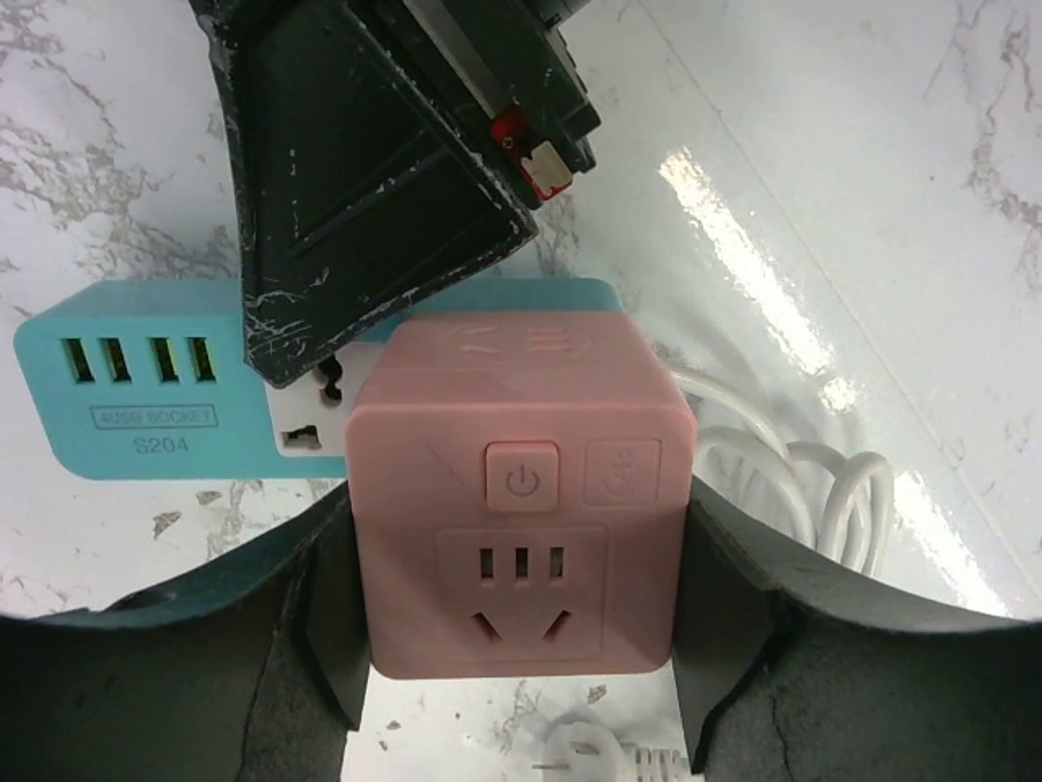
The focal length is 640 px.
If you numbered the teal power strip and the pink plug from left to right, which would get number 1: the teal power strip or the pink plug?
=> the teal power strip
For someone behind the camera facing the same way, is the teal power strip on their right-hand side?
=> no
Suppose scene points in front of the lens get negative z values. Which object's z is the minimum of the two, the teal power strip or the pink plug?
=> the teal power strip
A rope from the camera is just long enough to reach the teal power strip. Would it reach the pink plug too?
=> yes
